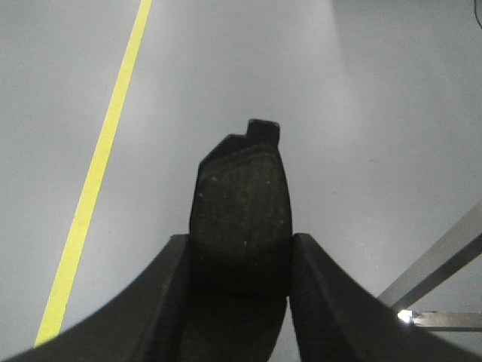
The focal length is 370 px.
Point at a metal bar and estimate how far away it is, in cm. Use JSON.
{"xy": [459, 246], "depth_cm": 56.5}
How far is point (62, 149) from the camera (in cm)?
131.2
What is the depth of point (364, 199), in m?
1.271
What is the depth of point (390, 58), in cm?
175.1
